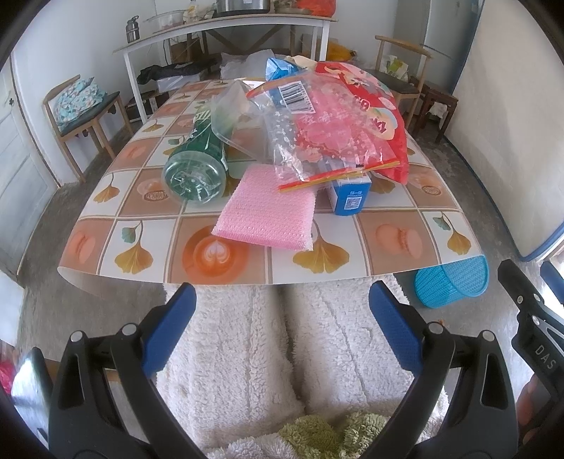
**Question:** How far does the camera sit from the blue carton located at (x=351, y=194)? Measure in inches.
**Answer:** Roughly 8.4 inches.

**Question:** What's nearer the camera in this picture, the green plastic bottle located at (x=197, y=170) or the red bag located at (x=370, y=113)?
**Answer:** Closer: the green plastic bottle

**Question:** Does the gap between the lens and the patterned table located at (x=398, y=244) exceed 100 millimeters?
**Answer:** yes

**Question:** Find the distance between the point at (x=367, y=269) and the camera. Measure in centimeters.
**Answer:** Approximately 19.7 centimeters.

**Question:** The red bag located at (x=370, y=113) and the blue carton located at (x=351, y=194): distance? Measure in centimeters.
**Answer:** Straight line: 11.9 centimeters.

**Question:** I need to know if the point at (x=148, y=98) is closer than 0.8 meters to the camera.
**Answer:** no

